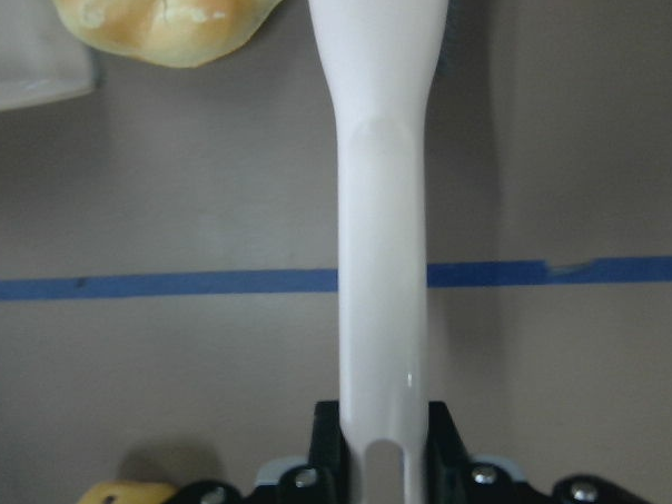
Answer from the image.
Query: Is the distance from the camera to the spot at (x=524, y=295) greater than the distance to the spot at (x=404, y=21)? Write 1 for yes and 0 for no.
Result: 1
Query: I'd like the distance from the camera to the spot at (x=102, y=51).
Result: 0.194 m from the camera.
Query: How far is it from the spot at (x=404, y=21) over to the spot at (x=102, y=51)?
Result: My estimate is 0.124 m.
